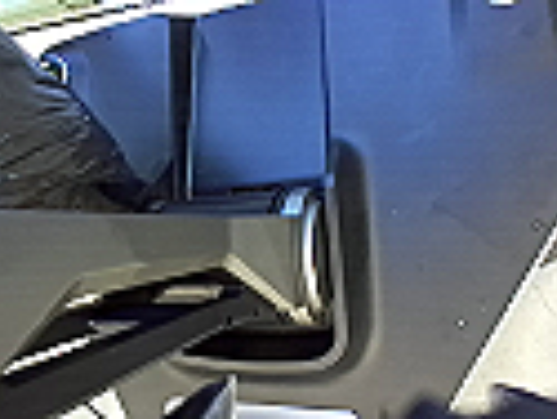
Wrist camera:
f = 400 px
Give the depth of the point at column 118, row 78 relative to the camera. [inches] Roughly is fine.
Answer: Around 20 in
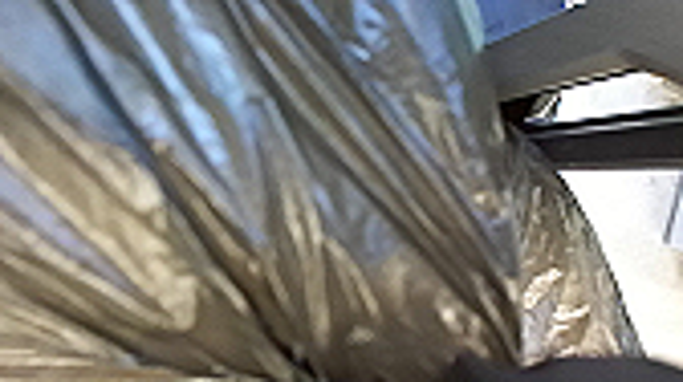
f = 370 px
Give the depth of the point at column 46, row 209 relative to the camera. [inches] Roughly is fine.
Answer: Around 4 in
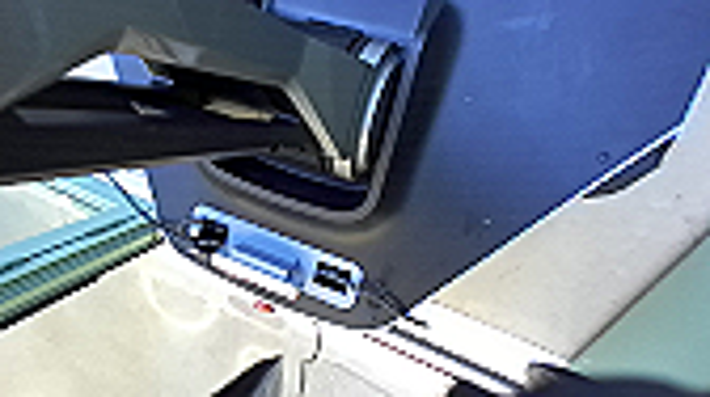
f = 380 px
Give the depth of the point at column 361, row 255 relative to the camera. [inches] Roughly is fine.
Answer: Around 16 in
